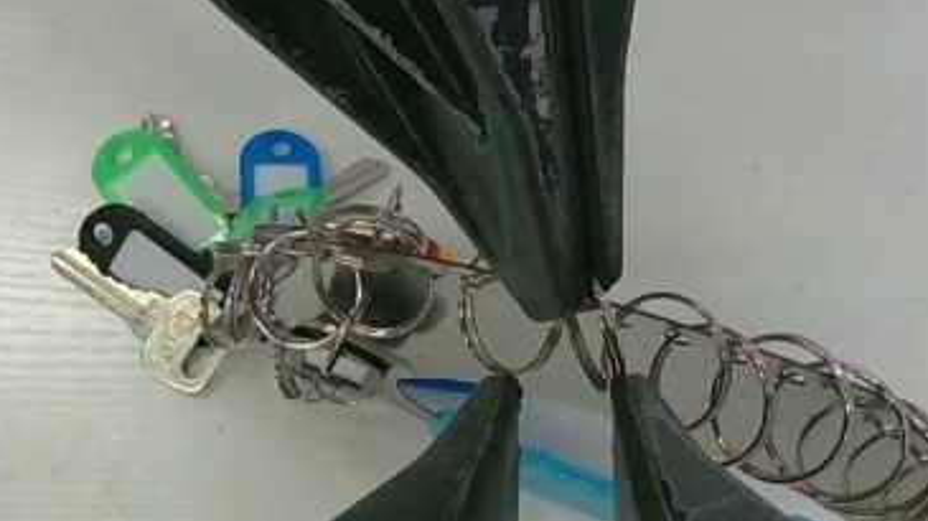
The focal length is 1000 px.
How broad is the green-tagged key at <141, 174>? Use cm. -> Close to 1.9 cm.
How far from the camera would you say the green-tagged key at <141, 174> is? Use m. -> The depth is 0.270 m.
